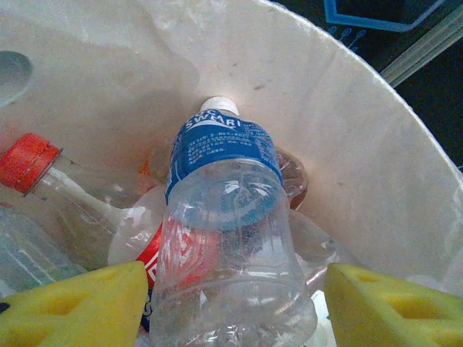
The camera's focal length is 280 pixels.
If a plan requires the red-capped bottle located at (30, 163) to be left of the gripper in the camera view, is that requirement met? yes
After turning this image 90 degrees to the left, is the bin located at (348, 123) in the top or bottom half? top
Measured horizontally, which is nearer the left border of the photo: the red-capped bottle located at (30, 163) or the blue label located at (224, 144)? the red-capped bottle
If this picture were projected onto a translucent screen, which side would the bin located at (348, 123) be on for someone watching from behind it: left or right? left
